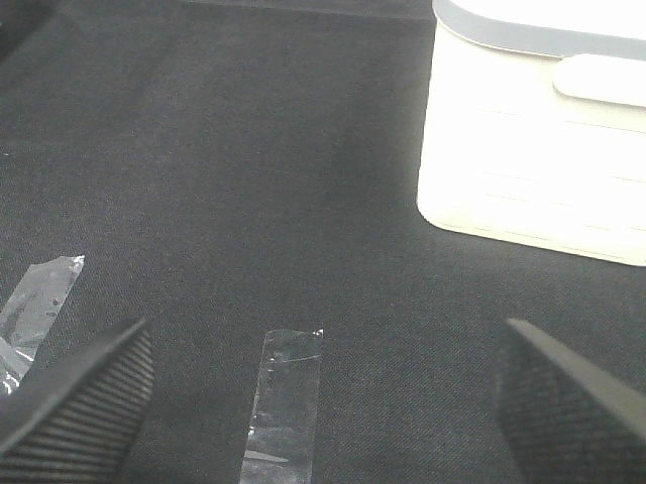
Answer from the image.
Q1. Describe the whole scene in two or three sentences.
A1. A white container with a grey band along its top sits on a black, fabric-like surface at the upper right. Strips of clear tape are stuck to the surface at the lower left and near the bottom. Two dark, ridged gripper fingers reach in from the lower corners.

Q2. Pick the farther one: point (459, 56) or point (136, 50).
A2. Point (136, 50)

Q3. Depth estimate for point (604, 364), please.
A3. 371 mm

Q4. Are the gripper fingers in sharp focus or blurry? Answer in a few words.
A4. They look blurry.

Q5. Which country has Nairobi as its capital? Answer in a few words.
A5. Kenya

Q6. The white bin located at (535, 132) is how far from the camera?
A6. 337 mm

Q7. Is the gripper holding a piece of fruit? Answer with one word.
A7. No

